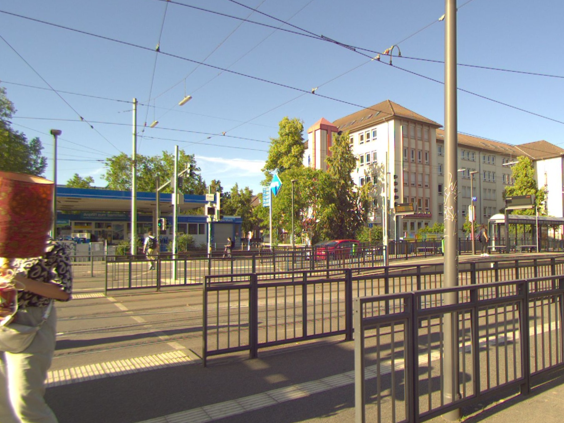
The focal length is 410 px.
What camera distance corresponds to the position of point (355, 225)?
54.7 meters

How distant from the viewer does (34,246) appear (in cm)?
235

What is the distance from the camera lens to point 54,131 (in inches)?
545

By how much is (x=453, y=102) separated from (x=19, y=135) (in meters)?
55.5

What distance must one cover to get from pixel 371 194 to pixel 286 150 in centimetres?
1482

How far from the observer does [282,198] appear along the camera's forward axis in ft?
151

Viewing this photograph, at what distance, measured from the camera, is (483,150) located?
73832mm

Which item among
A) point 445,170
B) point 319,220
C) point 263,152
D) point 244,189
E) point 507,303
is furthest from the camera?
point 244,189

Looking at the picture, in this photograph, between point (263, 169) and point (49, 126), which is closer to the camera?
point (49, 126)

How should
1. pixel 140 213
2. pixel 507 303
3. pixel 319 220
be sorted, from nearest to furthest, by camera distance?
pixel 507 303 < pixel 140 213 < pixel 319 220

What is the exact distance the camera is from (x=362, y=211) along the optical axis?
179 ft

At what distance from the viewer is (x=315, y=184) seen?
4586 centimetres

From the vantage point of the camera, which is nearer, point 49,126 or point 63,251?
point 63,251

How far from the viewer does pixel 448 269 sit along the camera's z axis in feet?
10.2

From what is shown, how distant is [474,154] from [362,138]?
2642 centimetres

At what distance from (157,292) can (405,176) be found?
49.8m

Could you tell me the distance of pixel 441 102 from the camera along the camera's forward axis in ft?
10.5

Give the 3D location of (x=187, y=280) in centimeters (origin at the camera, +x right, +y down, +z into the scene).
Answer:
(-276, 198, 1242)

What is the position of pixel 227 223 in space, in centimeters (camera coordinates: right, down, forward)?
(-728, 153, 5674)

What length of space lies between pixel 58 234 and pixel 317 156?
59886 mm

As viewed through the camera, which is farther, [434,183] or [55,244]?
[434,183]

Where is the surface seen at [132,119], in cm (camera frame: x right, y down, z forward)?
(-1136, -676, 3310)

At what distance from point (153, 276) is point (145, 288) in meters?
2.95
